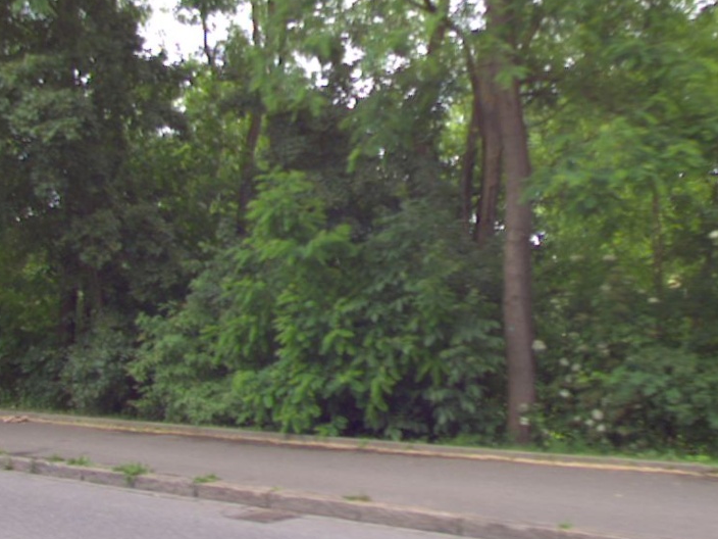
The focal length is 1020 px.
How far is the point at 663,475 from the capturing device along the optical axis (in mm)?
9034

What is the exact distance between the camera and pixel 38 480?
10643mm

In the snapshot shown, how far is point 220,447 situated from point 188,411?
2158mm

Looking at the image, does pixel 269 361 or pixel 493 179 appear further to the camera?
pixel 493 179

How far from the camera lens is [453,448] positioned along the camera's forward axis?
10887mm

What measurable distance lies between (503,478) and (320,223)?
4.11 meters

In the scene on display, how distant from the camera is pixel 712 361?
10.6 meters

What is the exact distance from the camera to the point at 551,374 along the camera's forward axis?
12277mm

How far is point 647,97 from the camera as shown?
33.6 feet

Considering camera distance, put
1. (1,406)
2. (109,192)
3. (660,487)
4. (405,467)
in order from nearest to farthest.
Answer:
(660,487), (405,467), (109,192), (1,406)

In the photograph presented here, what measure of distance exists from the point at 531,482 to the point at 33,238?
33.7ft

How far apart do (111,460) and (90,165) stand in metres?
4.75

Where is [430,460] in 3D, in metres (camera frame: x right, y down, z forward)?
(0.71, 1.87, 10.26)

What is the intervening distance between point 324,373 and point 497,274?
7.81 feet

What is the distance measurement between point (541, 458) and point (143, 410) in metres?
6.71

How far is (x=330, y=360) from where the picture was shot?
13.3m

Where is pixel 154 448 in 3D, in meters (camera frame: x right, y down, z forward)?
(-2.44, 2.07, 11.88)

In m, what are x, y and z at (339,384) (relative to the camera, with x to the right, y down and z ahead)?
(-0.24, 1.27, 11.54)

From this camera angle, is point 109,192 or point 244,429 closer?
point 244,429

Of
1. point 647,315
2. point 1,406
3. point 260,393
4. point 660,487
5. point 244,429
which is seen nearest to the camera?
point 660,487

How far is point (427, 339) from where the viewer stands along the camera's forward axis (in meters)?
11.4

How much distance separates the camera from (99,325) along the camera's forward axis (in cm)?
1614
